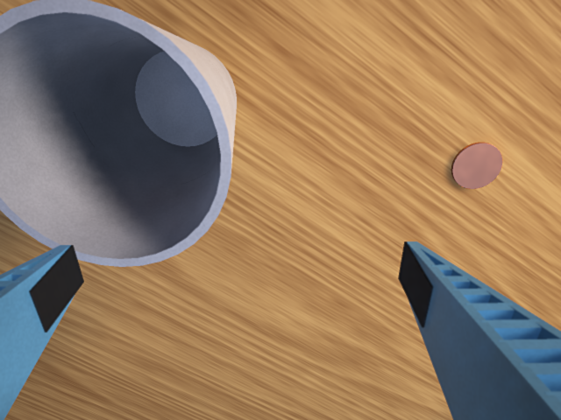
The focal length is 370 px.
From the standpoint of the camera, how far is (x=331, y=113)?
19.0 cm

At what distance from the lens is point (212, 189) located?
12.4 centimetres

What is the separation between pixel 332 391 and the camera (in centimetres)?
27.7

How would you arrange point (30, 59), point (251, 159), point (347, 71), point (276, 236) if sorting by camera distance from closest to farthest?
point (30, 59) → point (347, 71) → point (251, 159) → point (276, 236)

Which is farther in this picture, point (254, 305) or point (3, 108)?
point (254, 305)

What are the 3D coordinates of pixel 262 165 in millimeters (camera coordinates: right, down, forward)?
(-10, -24, 203)

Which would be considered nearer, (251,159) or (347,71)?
(347,71)

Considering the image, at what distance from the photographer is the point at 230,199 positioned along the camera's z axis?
0.697 feet

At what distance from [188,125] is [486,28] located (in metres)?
0.149

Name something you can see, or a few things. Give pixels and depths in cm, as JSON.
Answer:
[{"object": "cup", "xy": [110, 132], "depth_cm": 16.5}, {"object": "coin", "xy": [477, 165], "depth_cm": 19.7}]

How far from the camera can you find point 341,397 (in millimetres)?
280

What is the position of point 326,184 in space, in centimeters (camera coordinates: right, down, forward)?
(2.5, -1.4, 20.7)

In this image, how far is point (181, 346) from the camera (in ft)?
0.861

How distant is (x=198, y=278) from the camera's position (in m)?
0.237

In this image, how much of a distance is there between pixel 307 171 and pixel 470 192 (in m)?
0.091

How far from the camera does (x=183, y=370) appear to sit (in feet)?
0.894

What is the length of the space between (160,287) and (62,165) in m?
0.124
